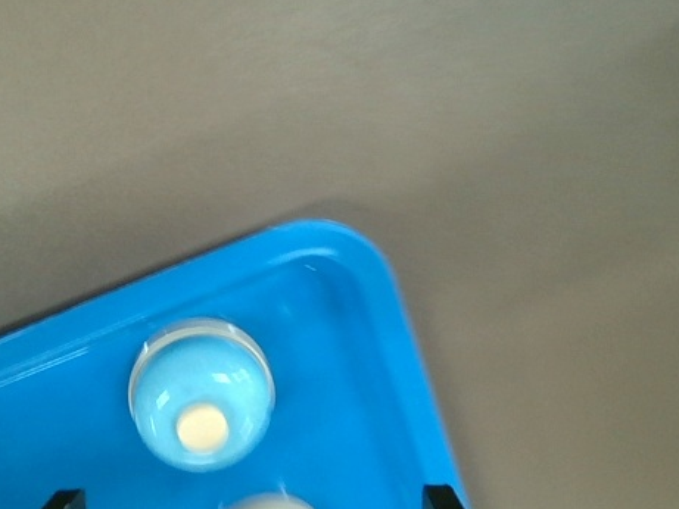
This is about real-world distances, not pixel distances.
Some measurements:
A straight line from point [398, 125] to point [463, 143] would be 3.1 cm long.
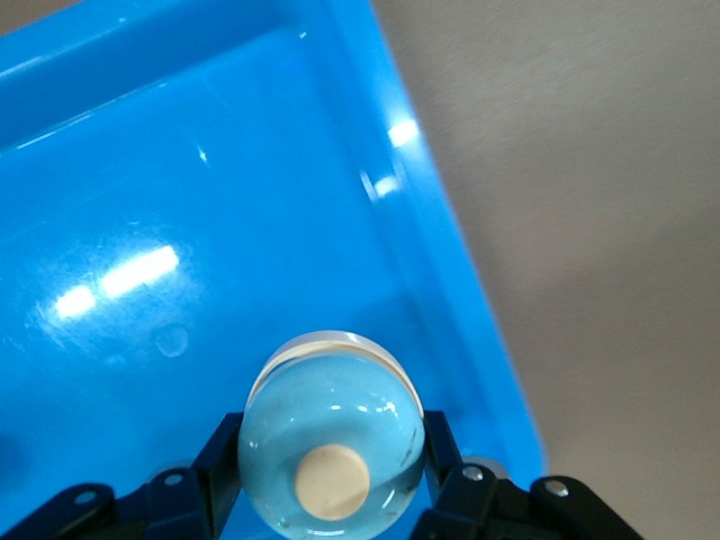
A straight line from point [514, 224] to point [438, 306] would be 5.6 cm long.
